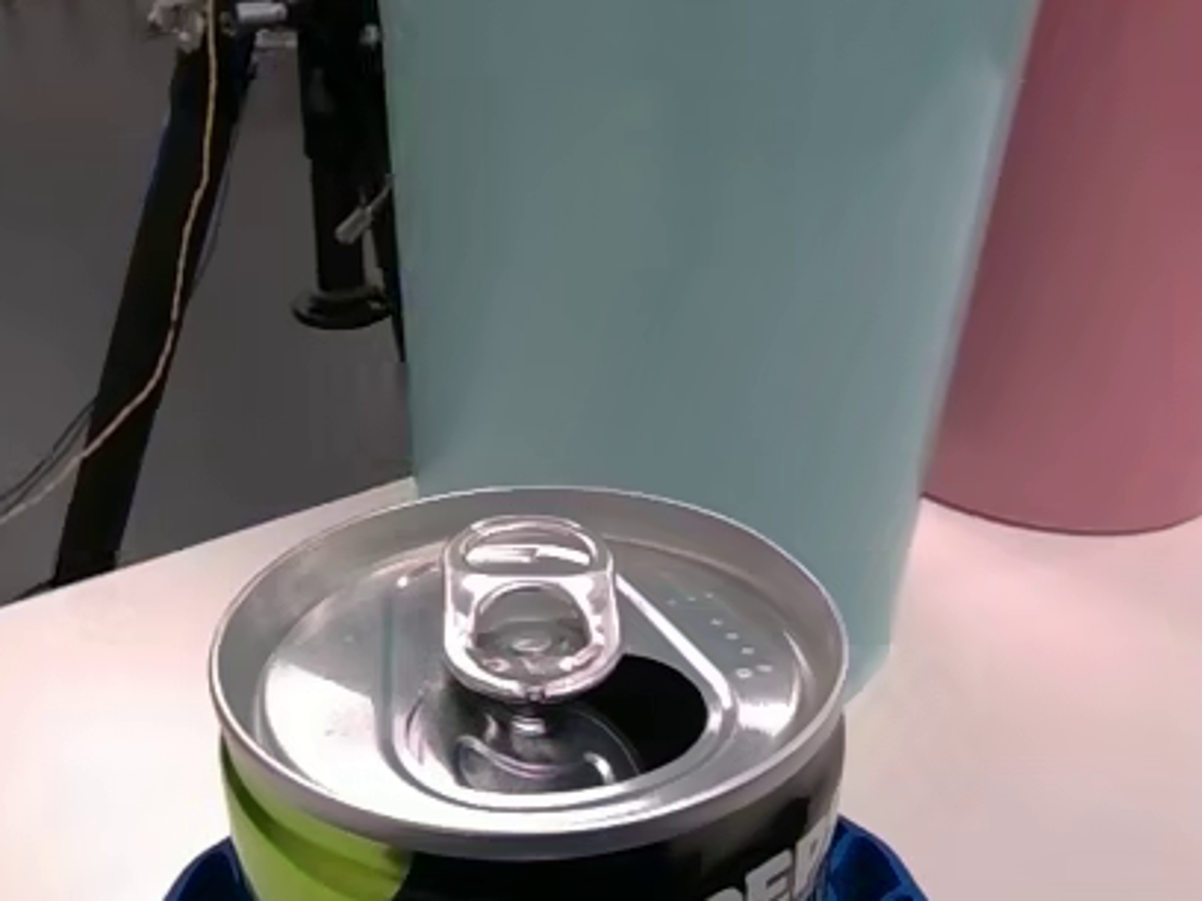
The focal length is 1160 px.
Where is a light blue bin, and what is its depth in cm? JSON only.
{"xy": [729, 151], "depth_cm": 22.3}
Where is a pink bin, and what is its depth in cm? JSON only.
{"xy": [1118, 328], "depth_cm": 35.8}
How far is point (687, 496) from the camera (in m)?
0.266
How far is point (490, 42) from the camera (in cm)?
22.6
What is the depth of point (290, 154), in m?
3.682
